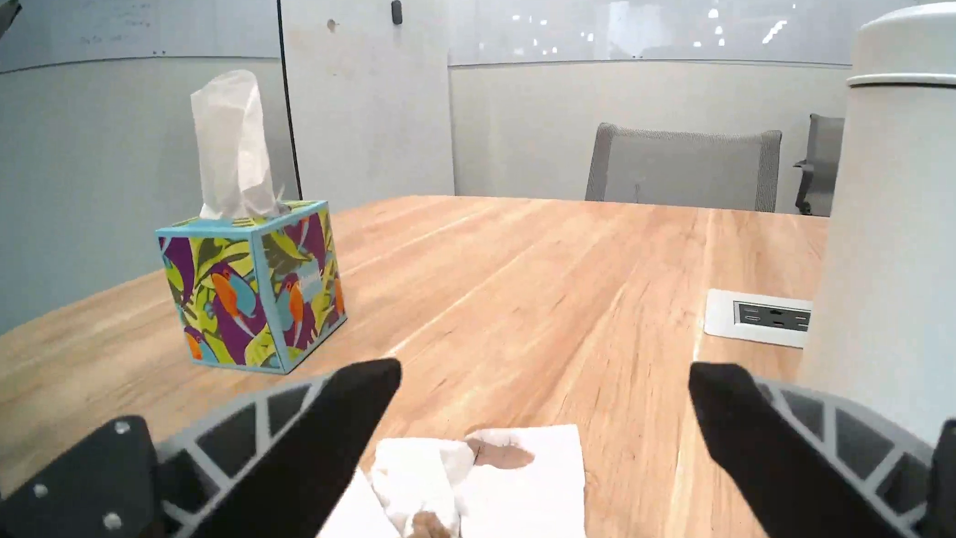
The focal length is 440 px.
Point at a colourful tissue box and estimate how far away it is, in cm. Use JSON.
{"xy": [253, 284], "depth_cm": 33.9}
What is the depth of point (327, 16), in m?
1.954
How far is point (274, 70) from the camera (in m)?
2.029
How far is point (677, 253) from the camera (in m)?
0.679
